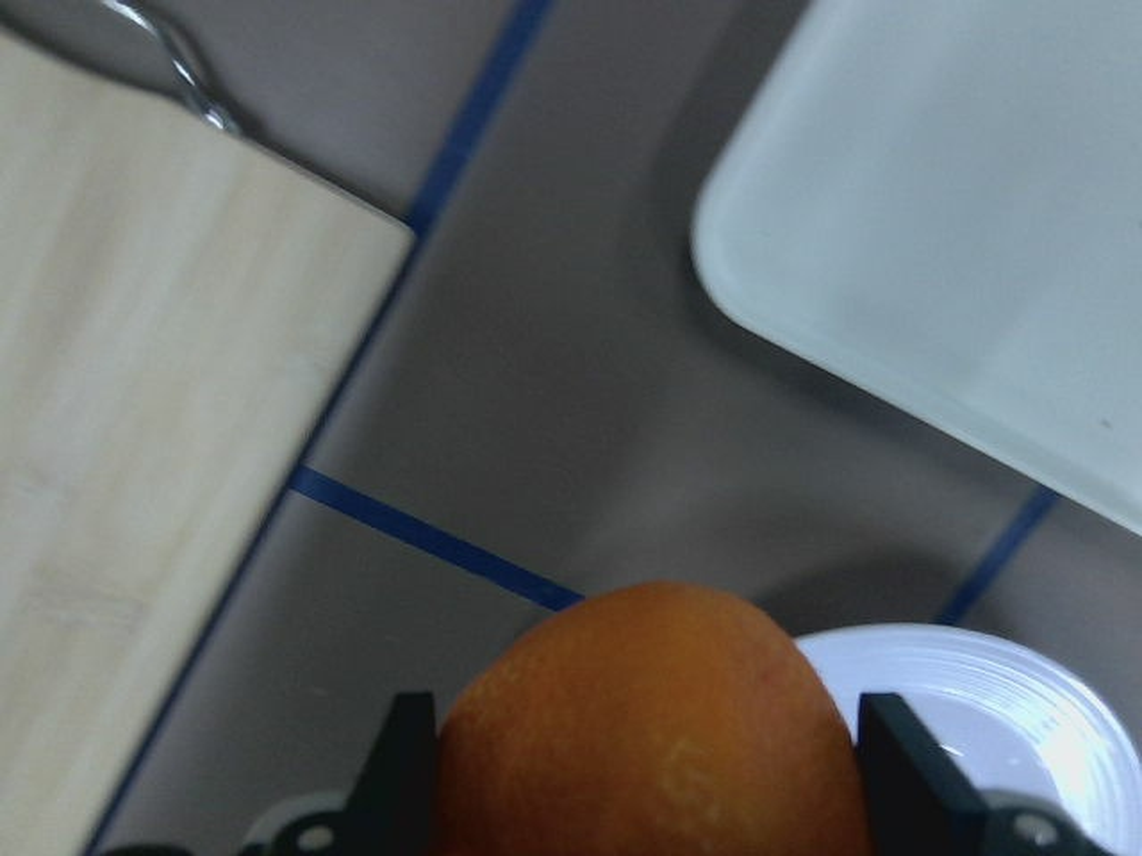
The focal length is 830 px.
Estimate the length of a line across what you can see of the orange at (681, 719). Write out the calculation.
True size: about 7.4 cm
Edges: (446, 719), (841, 719)
Apparent size = 841 - 446 = 395 px
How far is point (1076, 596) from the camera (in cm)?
31.1
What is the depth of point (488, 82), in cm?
25.1
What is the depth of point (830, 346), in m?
0.275
